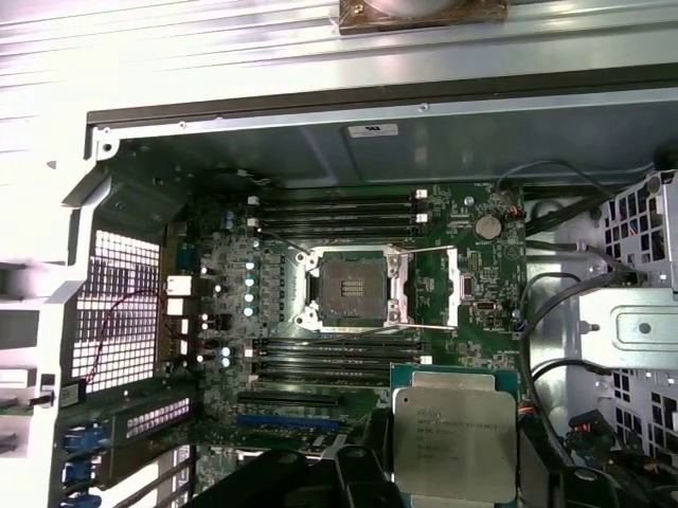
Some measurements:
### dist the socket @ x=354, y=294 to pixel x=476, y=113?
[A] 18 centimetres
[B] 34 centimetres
[A] 18 centimetres

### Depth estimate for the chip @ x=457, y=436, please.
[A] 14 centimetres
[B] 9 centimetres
[A] 14 centimetres

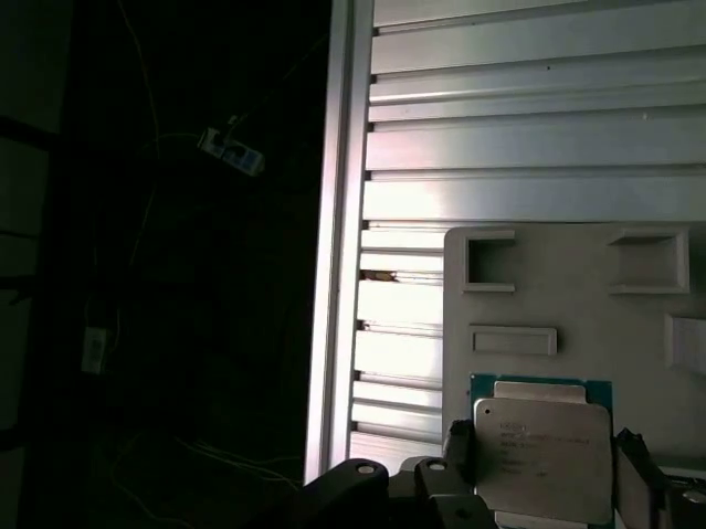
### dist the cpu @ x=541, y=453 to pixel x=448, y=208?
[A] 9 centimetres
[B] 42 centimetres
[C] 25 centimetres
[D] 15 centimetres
[D] 15 centimetres

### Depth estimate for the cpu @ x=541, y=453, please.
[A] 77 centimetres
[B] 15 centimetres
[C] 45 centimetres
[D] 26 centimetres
[B] 15 centimetres

